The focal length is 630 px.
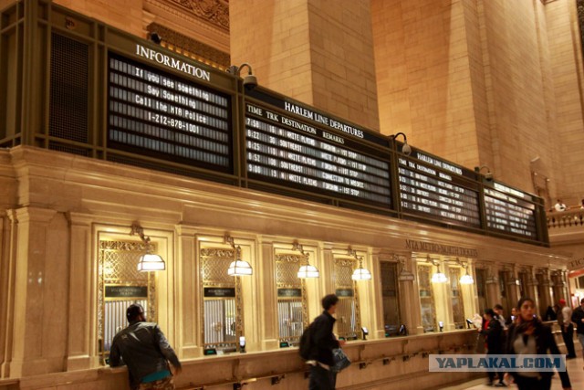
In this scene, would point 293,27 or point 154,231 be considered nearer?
point 154,231

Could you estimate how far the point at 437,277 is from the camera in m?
12.6

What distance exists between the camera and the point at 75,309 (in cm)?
609

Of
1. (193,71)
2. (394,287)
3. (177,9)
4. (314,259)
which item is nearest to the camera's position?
(193,71)

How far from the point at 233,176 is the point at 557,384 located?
7200 mm

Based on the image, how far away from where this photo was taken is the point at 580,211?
22734mm

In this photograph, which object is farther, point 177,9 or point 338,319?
point 177,9

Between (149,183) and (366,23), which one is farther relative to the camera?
(366,23)

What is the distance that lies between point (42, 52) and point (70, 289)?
2.39 m

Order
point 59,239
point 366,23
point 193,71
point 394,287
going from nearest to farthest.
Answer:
point 59,239
point 193,71
point 394,287
point 366,23

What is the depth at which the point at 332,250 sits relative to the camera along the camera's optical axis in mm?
9859

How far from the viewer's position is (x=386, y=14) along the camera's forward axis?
2216cm

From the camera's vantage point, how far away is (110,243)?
680 cm

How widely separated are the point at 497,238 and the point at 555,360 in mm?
10271

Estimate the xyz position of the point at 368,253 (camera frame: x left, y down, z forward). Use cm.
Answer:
(-131, 100, 1074)

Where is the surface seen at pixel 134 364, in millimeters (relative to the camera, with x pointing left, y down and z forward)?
(1492, 1608, 5938)

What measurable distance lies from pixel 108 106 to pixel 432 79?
49.8ft

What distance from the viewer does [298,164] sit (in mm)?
9625

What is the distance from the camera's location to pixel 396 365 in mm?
10836

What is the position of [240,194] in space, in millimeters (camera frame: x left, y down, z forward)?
(661, -12, 8039)

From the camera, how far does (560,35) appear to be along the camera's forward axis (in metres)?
30.4

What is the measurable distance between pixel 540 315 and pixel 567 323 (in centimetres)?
200

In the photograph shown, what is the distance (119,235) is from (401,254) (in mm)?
6276
